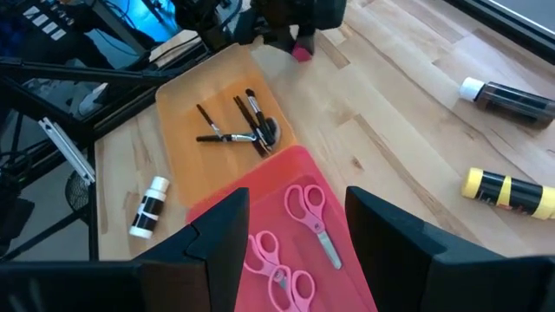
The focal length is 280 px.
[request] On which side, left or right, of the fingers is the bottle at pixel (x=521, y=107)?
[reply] right
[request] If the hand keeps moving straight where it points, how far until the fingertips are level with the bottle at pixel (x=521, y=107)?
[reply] 22.8 centimeters
